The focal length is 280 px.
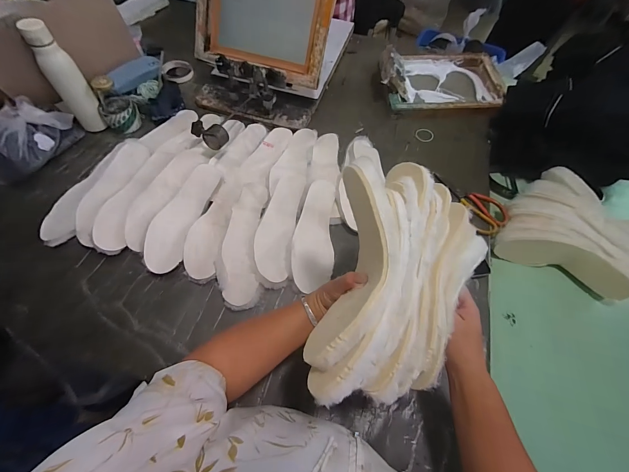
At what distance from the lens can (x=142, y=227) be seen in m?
0.58

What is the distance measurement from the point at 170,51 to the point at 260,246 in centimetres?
94.5

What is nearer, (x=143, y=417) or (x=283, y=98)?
(x=143, y=417)

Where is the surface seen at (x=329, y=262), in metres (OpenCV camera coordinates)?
(0.031, 0.053, 0.566)

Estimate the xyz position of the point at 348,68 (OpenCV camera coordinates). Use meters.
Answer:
(0.115, -0.563, 0.943)

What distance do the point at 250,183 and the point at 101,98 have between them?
1.535 feet

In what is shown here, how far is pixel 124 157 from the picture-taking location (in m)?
0.65

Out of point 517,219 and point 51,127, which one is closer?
point 517,219

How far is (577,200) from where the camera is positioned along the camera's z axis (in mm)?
629

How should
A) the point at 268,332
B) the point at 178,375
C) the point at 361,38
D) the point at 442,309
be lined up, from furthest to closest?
the point at 361,38
the point at 268,332
the point at 442,309
the point at 178,375

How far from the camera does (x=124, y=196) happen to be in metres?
0.60

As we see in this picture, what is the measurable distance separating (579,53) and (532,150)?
232mm

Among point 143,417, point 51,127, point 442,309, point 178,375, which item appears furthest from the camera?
point 51,127

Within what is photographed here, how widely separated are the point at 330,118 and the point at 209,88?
37.5 cm

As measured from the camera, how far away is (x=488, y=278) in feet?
1.86

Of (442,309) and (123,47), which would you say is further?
(123,47)

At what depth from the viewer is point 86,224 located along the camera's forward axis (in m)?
0.57

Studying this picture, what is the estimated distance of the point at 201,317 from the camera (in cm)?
53.2

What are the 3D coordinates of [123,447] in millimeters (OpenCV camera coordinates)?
(-133, 147, 195)

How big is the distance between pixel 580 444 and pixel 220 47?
1.32 metres

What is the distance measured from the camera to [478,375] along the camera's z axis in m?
0.36

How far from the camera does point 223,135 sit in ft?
2.14

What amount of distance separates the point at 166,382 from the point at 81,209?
1.532 feet
